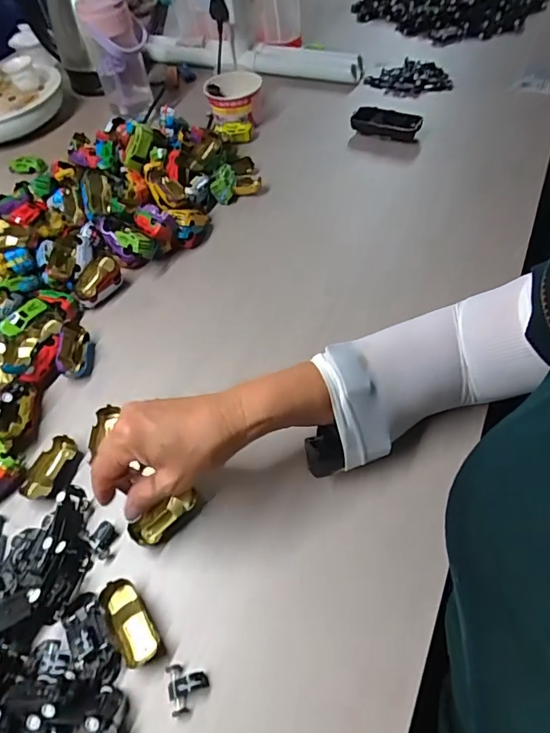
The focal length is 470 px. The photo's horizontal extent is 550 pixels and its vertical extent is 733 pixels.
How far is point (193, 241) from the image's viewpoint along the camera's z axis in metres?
0.64

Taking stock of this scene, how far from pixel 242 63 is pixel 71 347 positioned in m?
0.65

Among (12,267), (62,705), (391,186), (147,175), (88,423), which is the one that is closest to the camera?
(62,705)

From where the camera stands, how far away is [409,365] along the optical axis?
393 millimetres

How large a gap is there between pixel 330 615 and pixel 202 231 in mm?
496

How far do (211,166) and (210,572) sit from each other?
1.885ft

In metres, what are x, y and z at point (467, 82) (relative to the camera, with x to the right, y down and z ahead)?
(0.315, -0.462, 0.762)

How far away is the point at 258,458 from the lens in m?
0.44

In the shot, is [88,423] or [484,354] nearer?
[484,354]

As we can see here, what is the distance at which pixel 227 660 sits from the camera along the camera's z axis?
1.174 ft

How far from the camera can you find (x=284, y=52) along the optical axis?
0.82 meters

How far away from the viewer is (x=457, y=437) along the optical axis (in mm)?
422

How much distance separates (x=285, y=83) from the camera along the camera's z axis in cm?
81.2

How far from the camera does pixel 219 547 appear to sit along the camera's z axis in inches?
16.04

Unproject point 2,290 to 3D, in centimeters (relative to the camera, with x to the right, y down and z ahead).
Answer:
(-32.6, -9.1, 57.0)

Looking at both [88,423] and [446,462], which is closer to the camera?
[446,462]

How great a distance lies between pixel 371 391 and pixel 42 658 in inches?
12.90

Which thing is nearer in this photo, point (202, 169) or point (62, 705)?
point (62, 705)

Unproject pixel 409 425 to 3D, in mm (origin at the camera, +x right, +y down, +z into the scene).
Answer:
(124, 54, 426)

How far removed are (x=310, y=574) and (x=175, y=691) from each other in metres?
0.13

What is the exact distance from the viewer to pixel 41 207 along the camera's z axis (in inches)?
26.27

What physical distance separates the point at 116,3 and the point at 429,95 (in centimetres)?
49.5

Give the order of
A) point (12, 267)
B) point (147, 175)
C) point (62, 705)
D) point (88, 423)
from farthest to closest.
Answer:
point (147, 175) → point (12, 267) → point (88, 423) → point (62, 705)
